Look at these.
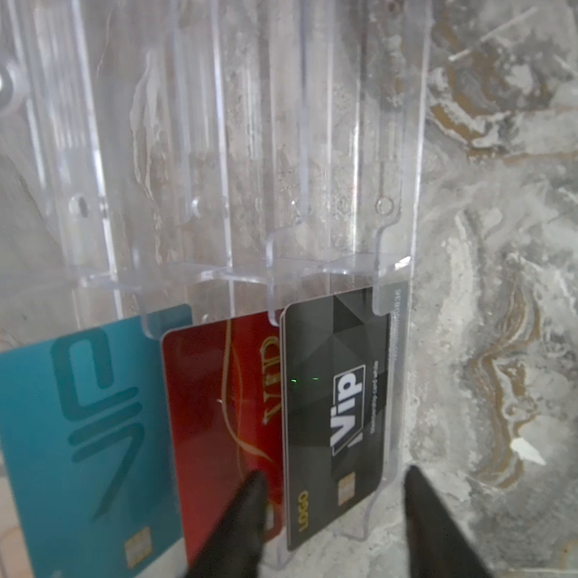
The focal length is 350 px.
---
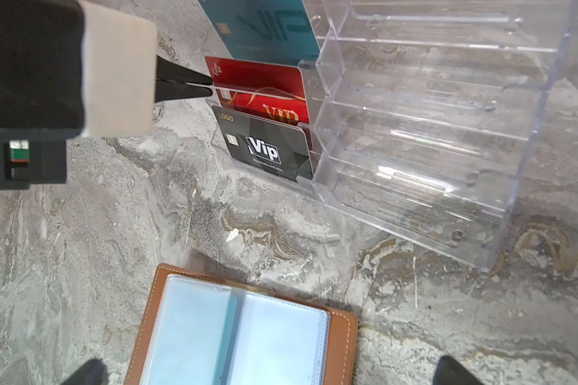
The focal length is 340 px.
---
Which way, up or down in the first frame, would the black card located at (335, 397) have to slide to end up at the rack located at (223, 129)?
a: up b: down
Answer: a
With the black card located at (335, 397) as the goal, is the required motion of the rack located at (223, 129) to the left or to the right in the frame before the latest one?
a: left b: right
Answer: b
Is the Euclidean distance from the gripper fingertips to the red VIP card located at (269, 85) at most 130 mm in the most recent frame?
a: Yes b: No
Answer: b
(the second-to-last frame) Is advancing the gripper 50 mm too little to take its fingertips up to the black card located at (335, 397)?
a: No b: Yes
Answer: a
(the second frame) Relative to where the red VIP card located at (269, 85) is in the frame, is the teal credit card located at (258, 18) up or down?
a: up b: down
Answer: a
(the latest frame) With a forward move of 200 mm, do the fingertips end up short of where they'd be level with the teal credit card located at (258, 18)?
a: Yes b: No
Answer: b
